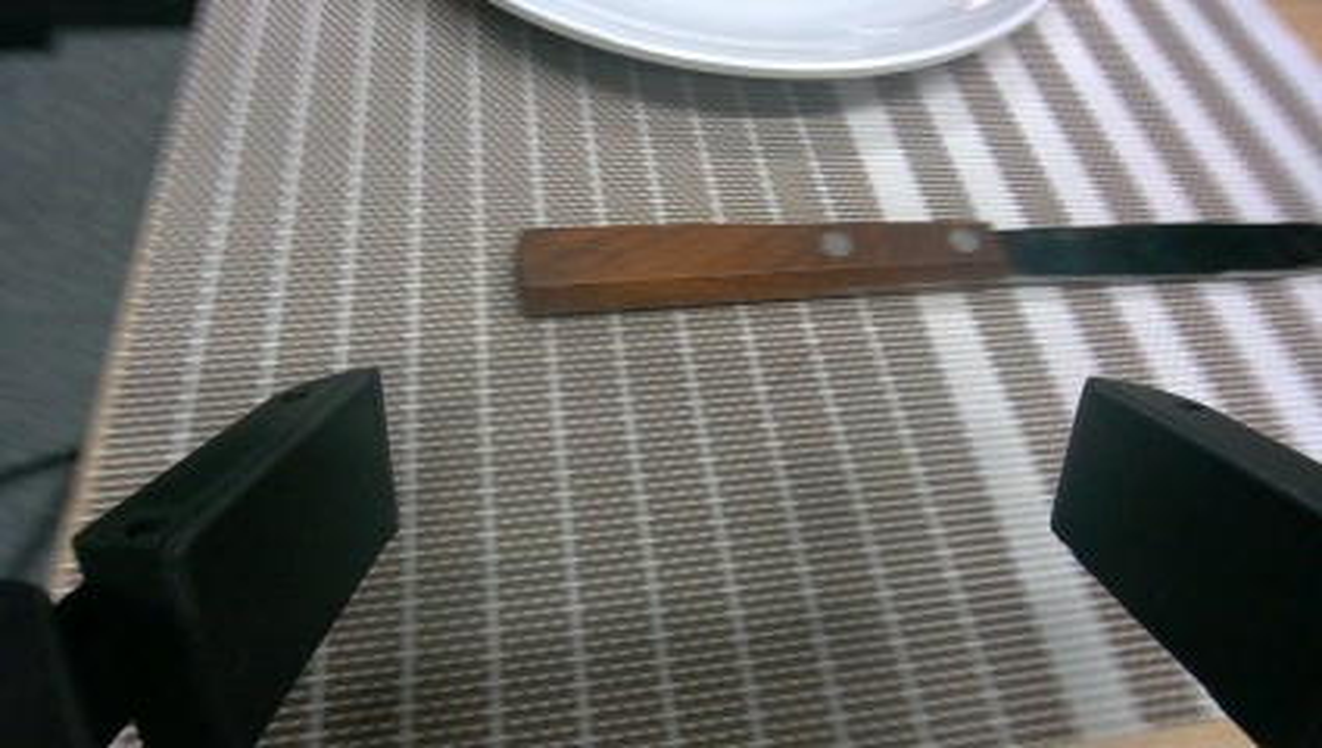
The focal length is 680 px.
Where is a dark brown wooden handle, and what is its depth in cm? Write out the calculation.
Pixel: (612, 269)
Edges: (518, 272), (1004, 255)
Span in the image = sqrt((1004 - 518)**2 + (272 - 255)**2) = 486 px
Physical span ~ 10.4 cm
Distance = focal length * physical span / span in the image = 680 * 10.4 / 486 = 14.6 cm
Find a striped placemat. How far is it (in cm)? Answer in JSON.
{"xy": [728, 553], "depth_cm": 11.5}
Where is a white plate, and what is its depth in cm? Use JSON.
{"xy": [749, 54], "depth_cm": 14.7}
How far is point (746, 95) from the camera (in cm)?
16.8
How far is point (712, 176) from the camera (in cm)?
15.4
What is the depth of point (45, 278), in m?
0.855
